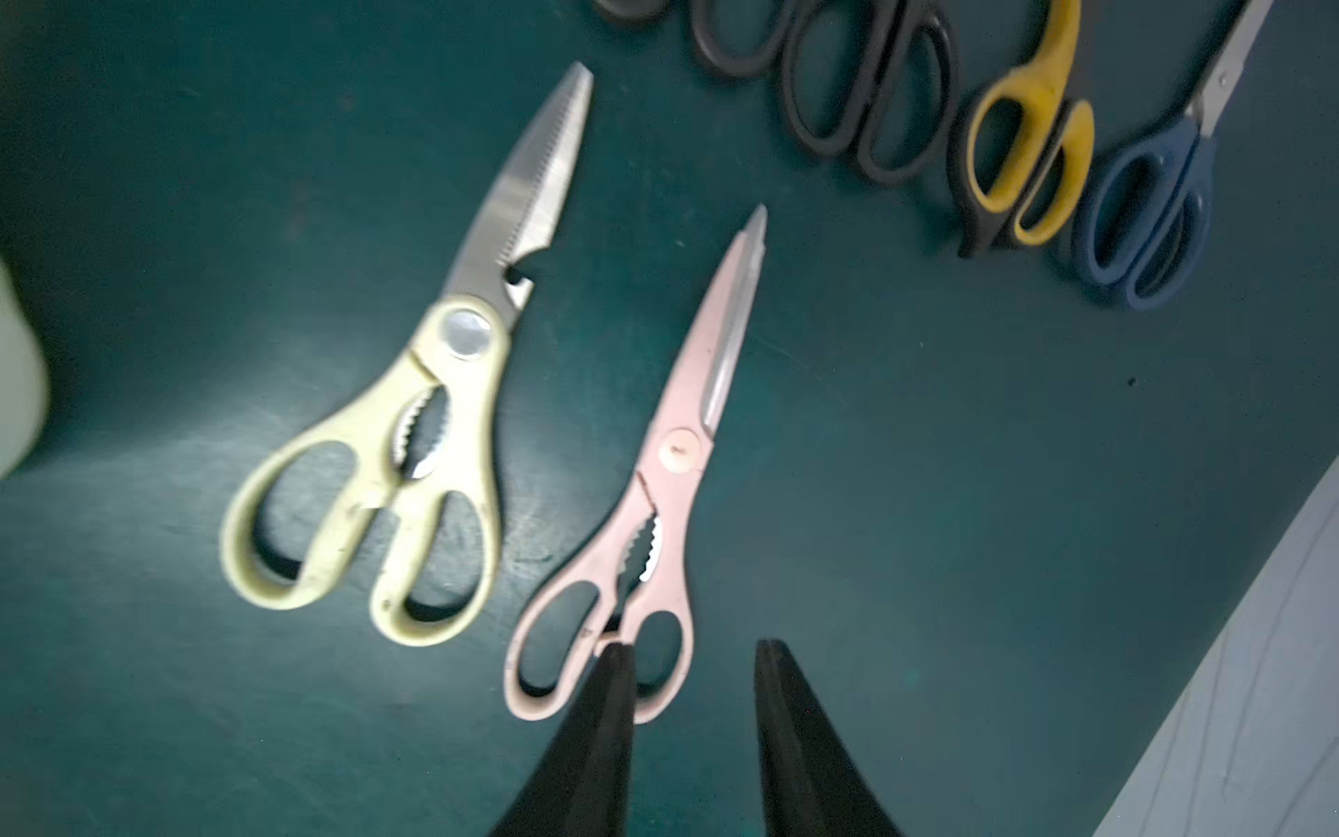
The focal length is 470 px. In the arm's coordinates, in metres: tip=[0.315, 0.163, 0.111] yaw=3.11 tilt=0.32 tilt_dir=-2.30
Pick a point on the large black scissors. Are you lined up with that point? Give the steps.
Large black scissors: pixel (886, 62)
Where the gripper would land: (623, 498)
Offset right in the picture ~ 0.093 m
Offset up in the picture ~ 0.148 m
Picture right, in the arm's axes = (cos(yaw), sin(yaw)) = (cos(3.11), sin(3.11)) = (-1.000, 0.032)
Picture up, in the arm's axes = (-sin(yaw), cos(yaw)) = (-0.032, -1.000)
Move = offset right * picture right + offset up * picture up = 0.093 * (-1.000, 0.032) + 0.148 * (-0.032, -1.000) = (-0.098, -0.145) m
Target = tip + move = (0.315, 0.163) + (-0.098, -0.145) = (0.217, 0.018) m
Distance to move = sqrt((-0.098)**2 + (-0.145)**2) = 0.175 m
Lined up (within 0.02 m)? 0.175 >= 0.02, so no
